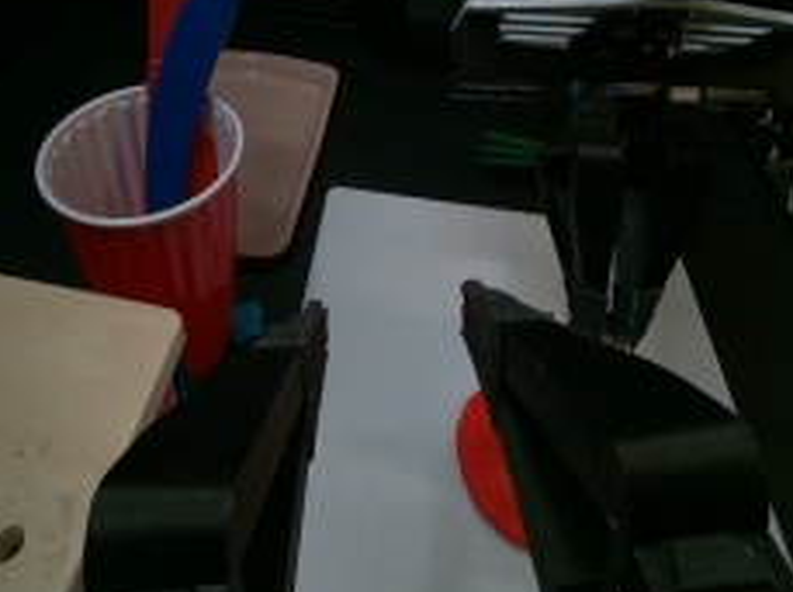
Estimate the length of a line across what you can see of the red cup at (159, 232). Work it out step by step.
Actual size ~ 7.5 cm
Opposite edges: (67, 228), (233, 236)
Apparent size = sqrt((233 - 67)**2 + (236 - 228)**2) = 166 px
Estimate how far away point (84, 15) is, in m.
0.575
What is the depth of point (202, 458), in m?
0.078
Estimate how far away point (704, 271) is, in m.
0.395
